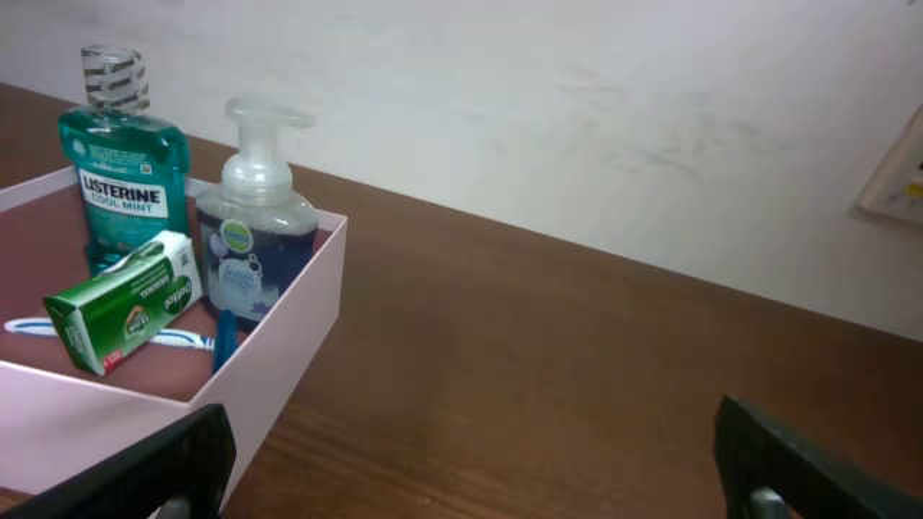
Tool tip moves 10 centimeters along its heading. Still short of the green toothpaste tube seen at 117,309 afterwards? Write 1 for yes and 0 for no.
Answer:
1
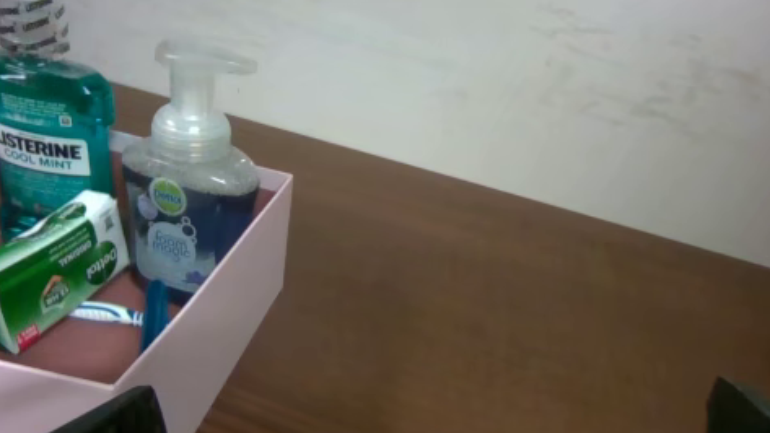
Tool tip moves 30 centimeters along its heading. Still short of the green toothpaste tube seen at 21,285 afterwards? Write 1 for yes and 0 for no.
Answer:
0
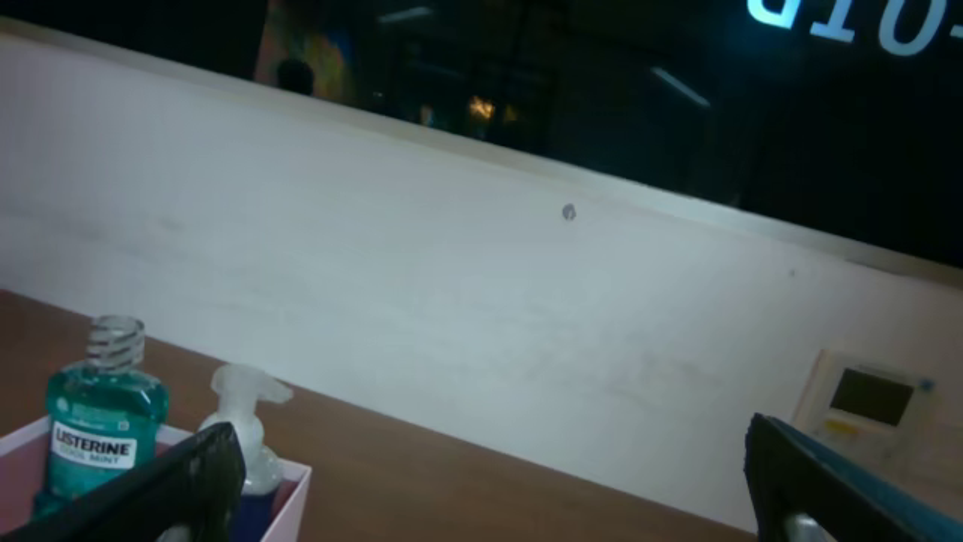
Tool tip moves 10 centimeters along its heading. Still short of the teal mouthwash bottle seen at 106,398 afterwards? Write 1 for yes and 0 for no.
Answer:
1
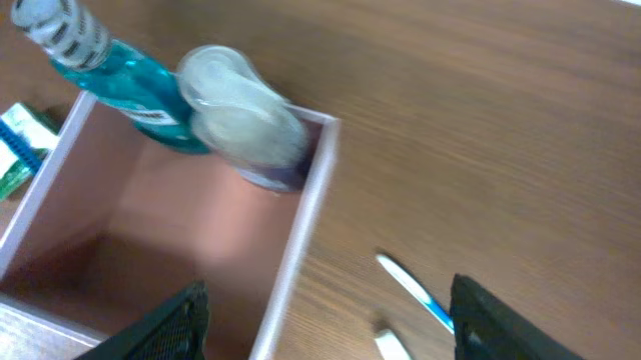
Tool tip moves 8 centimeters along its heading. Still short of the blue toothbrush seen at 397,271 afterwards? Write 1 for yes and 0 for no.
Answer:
1
